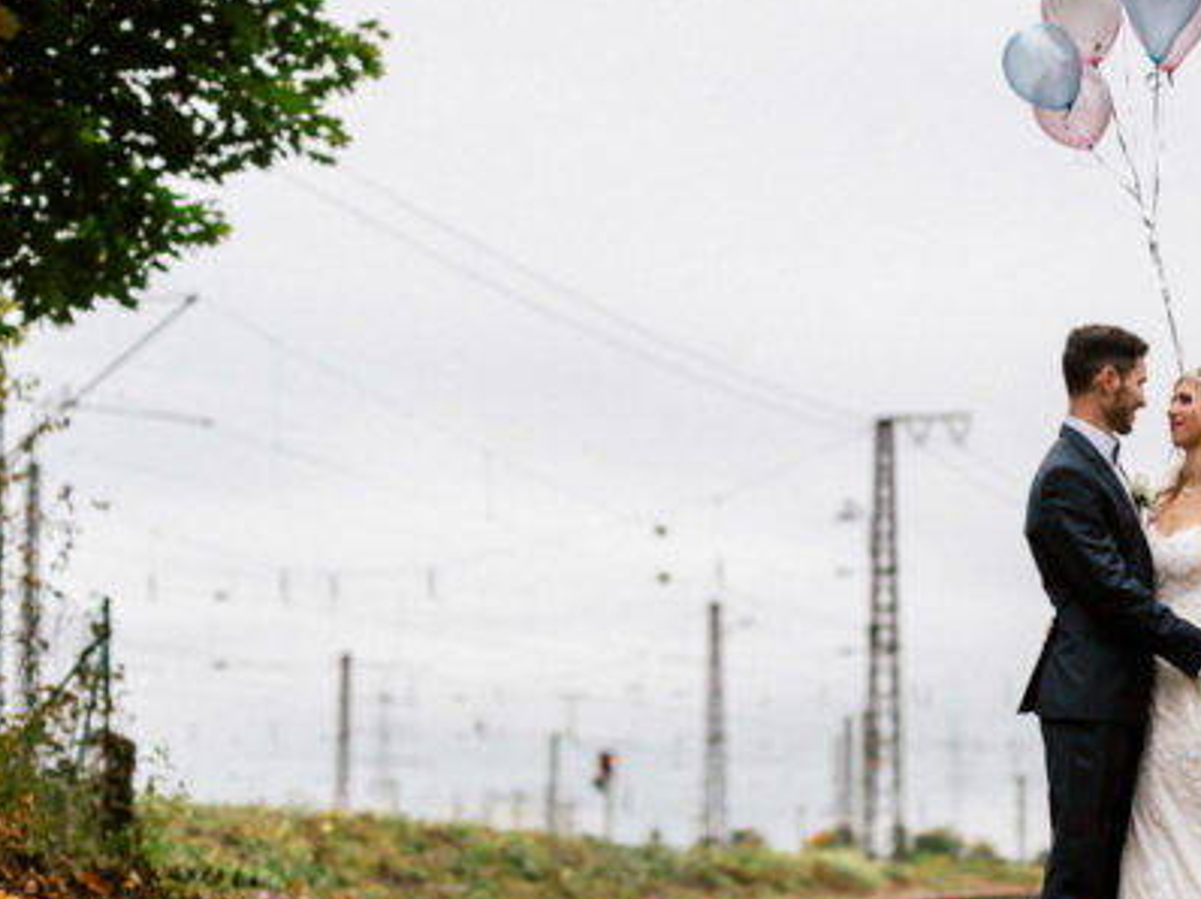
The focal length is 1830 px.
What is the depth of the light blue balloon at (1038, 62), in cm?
663.7
